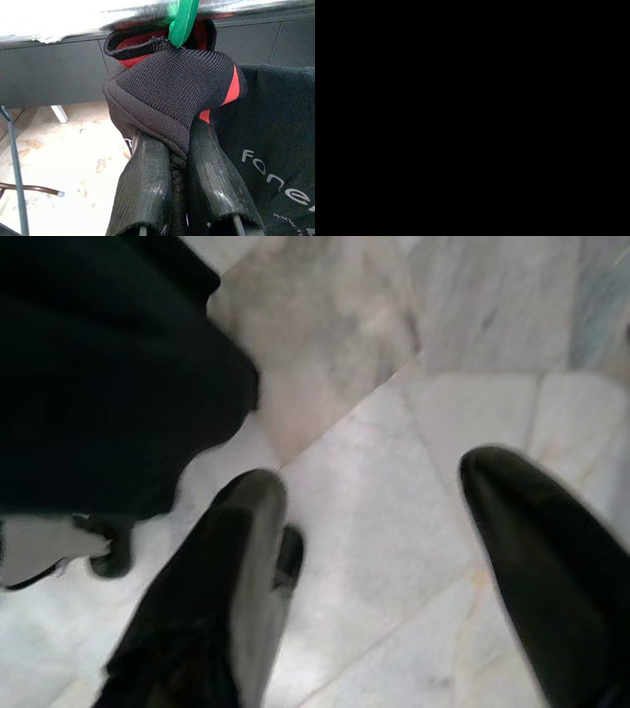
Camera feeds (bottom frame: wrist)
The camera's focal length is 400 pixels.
How far away from the viewer does the surface at [130, 578] sit? A rough figure will do. Tell me briefly.
I'd estimate 26 inches.
The pale marble floor at [394, 383] — depth? A rough figure will do. Tell me briefly.
The camera is 25 inches from the pale marble floor at [394, 383].
The surface at [114, 570] or the surface at [399, 566]: which one is nearer the camera? Tell me briefly.
Should be the surface at [114, 570].
Say the depth of the surface at [1, 602]. A rough figure will do. Tell me briefly.
Roughly 26 inches.
How far off is the surface at [305, 620] from whoever took this picture? A rough figure will do. Tell me briefly.
It's 26 inches away.
So how far is the surface at [130, 578] from the pale marble floor at [394, 383]? A rough figure will do. Tell me briefly.
Around 21 inches.
Not the pixel distance, the real one: how far is the surface at [1, 602] from the surface at [426, 377]? A rough figure will do. Tell me briefly.
It's about 31 inches.
